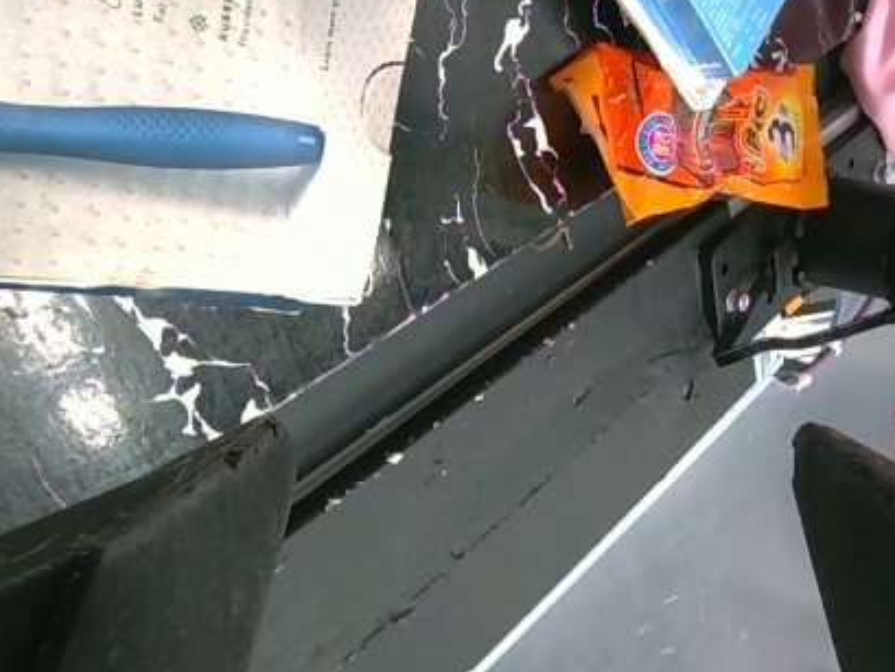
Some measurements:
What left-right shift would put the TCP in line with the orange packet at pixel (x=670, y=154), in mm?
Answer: About 47mm right, I think.
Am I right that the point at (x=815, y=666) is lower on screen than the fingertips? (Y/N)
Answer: Y.
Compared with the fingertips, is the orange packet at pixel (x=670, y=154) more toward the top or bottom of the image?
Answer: The orange packet at pixel (x=670, y=154) is closer to the top edge than the fingertips.
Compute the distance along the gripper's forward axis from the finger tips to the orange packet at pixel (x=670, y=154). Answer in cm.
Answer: 20.6cm forward.
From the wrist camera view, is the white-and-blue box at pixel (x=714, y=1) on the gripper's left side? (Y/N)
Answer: N.
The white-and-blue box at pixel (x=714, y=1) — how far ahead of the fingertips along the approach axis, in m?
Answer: The white-and-blue box at pixel (x=714, y=1) is 0.226m ahead.
